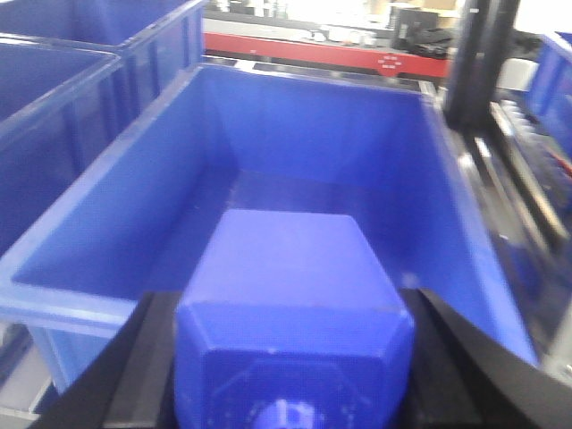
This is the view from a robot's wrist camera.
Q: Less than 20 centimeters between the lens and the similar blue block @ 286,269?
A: Yep.
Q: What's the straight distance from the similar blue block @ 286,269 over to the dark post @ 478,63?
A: Approx. 93.9 centimeters.
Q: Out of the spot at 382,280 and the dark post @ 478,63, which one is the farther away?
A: The dark post @ 478,63.
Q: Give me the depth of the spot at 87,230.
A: Approx. 37.8 centimeters.
